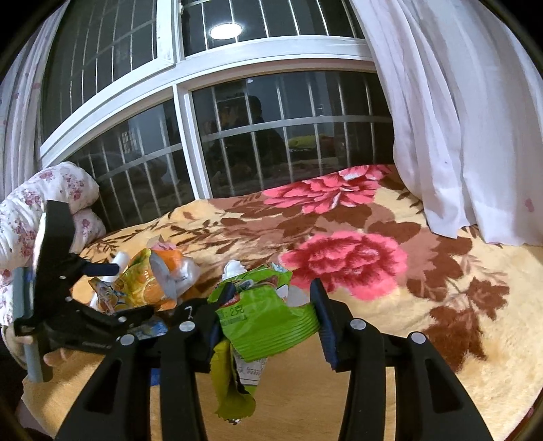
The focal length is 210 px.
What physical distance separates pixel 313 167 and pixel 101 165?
0.90 metres

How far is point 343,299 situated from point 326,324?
17.5 centimetres

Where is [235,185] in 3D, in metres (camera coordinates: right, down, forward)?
(-0.137, -0.182, 0.727)

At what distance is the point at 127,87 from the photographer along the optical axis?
1.274 feet

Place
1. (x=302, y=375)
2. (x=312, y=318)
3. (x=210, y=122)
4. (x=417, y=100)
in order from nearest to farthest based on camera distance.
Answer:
(x=312, y=318)
(x=302, y=375)
(x=417, y=100)
(x=210, y=122)

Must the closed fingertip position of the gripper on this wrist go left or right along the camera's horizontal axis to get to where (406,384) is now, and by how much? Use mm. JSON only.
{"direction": "right", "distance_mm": 48}

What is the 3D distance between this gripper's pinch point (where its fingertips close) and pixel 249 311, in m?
0.04

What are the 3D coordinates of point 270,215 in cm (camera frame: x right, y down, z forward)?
(-0.6, -4.6, 48.9)

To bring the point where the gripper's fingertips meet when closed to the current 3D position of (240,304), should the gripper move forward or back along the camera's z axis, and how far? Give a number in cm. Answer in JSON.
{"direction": "back", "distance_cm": 3.8}

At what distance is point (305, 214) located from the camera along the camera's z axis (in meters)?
0.46

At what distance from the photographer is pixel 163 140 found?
2.084 feet

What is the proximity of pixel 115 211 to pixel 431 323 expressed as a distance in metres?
1.08

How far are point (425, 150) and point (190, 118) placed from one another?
0.60 metres

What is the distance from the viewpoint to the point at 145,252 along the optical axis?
0.19 metres

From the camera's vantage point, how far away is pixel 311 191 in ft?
1.87

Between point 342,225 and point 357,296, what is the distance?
0.608ft

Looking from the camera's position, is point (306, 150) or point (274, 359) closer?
point (274, 359)

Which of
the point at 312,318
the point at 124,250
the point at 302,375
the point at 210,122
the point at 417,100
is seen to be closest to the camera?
the point at 312,318

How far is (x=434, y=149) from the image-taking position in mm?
282

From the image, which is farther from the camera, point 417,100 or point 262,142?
point 262,142

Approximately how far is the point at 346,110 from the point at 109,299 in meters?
0.80

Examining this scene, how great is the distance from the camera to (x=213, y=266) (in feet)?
1.13

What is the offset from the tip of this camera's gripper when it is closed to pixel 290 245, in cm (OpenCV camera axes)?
(2.9, -2.0, 23.8)

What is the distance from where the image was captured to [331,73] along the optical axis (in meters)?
0.54

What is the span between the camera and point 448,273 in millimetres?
225

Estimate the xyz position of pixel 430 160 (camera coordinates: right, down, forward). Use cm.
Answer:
(29.6, -14.2, 29.3)
